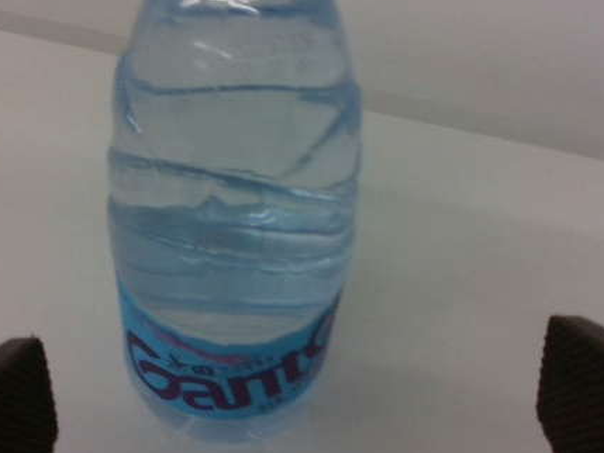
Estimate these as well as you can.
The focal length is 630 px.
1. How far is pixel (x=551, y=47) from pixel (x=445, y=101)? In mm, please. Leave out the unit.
67
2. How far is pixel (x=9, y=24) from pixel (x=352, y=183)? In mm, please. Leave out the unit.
270
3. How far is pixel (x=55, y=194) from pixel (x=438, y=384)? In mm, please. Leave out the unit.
173
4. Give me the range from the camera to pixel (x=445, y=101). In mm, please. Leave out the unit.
412
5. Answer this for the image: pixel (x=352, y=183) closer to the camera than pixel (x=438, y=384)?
No.
